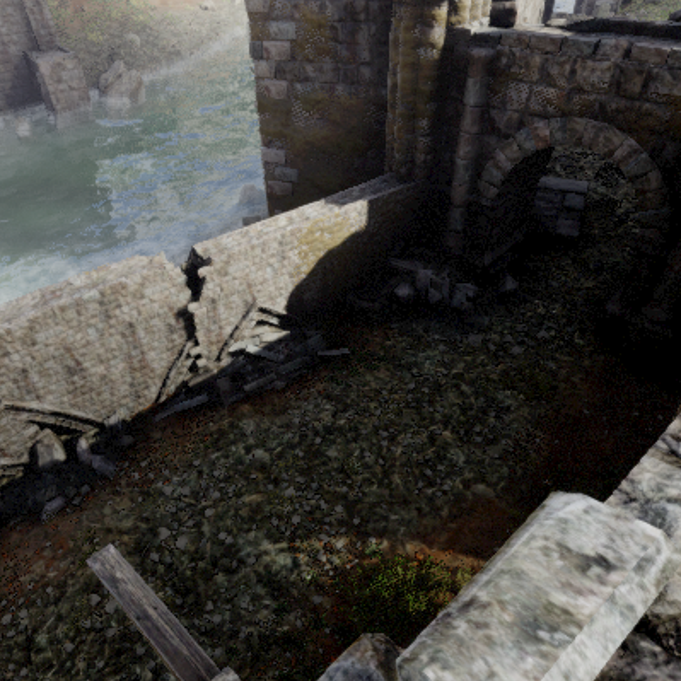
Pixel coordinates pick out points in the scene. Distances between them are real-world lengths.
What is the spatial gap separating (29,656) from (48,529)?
2.17 metres

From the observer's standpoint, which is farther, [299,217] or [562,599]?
[299,217]

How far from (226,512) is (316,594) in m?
2.11

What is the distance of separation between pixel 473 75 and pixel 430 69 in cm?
89

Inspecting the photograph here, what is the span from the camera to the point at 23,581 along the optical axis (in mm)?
8178

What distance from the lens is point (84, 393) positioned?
991cm

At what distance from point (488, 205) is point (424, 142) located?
76.2 inches

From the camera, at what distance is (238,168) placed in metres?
26.5

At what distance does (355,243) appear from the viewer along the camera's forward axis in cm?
1228

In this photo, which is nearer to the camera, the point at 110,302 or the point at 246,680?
the point at 246,680

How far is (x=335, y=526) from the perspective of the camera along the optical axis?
28.4 ft

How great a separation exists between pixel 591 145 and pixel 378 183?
438 cm

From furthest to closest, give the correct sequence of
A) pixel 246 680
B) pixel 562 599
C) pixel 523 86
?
1. pixel 523 86
2. pixel 246 680
3. pixel 562 599

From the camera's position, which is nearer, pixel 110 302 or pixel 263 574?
pixel 263 574

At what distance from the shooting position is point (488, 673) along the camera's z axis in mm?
958

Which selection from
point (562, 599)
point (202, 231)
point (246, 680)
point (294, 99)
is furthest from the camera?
point (202, 231)

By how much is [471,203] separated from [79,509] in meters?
10.1

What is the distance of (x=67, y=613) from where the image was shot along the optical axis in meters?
7.69

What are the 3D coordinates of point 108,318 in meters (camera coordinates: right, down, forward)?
(-4.21, -0.38, 9.62)

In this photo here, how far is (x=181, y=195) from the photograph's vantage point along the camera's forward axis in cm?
2531

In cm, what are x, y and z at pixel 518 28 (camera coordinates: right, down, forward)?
(347, -616, 1173)

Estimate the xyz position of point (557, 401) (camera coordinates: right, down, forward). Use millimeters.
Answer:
(3926, 1168, 10264)

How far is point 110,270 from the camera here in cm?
995
